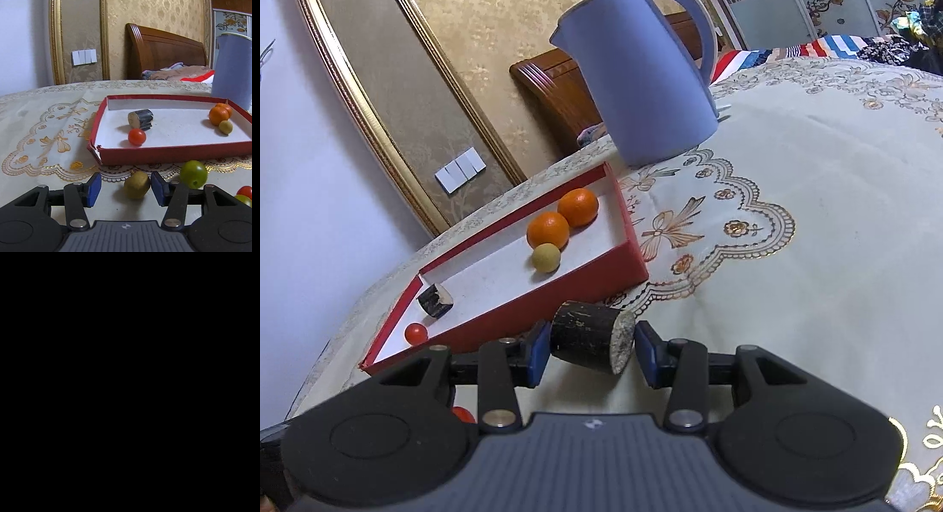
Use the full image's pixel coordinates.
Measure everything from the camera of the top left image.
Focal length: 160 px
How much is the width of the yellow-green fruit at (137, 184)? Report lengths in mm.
Approx. 24 millimeters.
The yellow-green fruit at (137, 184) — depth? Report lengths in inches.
Approx. 5.8 inches.
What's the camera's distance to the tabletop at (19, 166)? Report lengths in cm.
Approx. 20.8 centimeters.
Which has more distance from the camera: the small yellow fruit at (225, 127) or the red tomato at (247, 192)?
The small yellow fruit.
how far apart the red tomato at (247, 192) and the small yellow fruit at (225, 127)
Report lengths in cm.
Approx. 16.1 centimeters.
